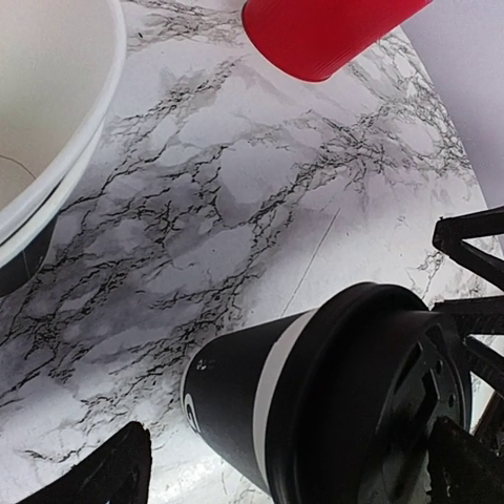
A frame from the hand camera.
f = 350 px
What distance lies between the red cup and the tips of the gripper, in mm? Leave out the unit.
Answer: 262
